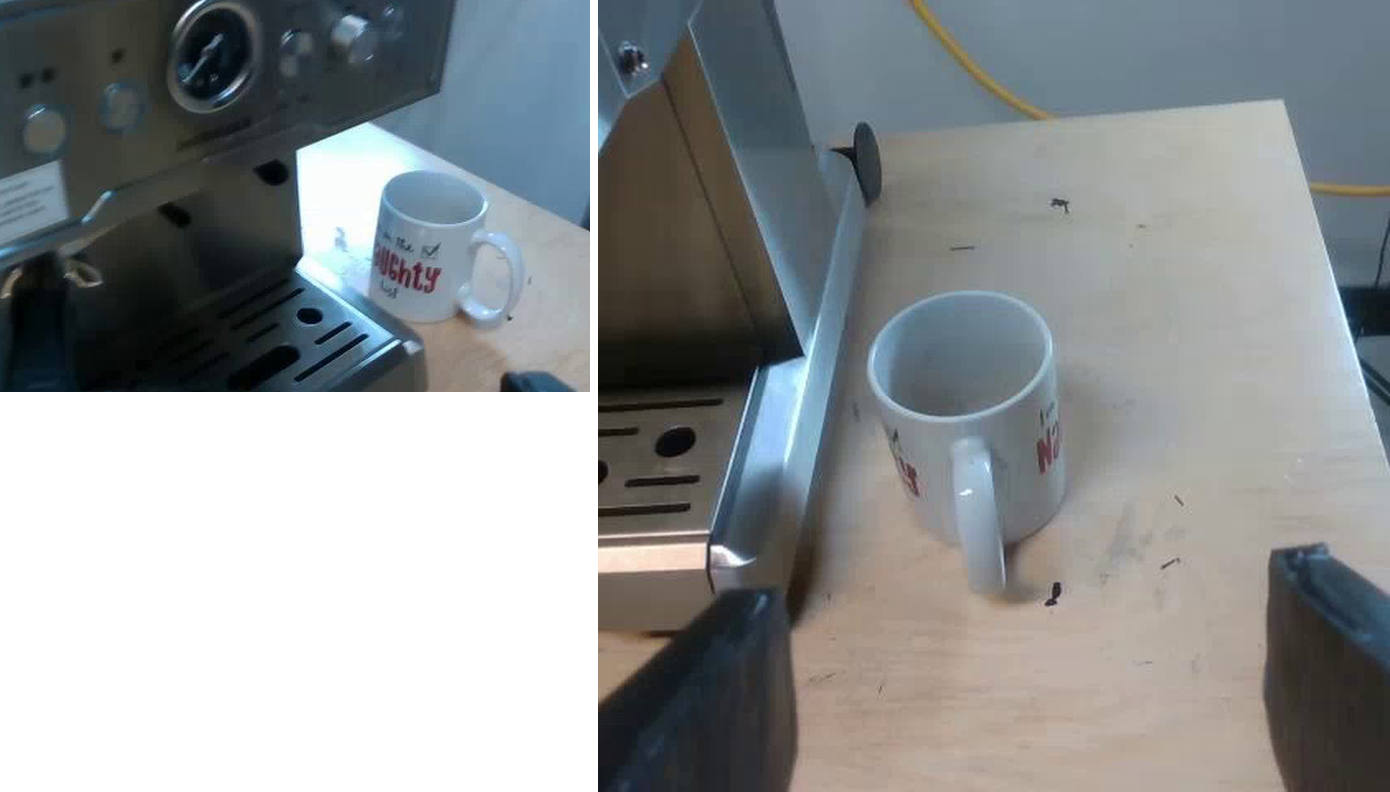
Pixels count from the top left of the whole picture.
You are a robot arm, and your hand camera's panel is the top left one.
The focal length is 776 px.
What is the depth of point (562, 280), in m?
0.67
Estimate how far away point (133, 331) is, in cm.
49.6
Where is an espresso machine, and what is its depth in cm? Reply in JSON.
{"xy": [63, 108], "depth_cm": 26.5}
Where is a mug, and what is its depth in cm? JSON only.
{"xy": [425, 254], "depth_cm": 56.7}
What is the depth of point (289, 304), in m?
0.53
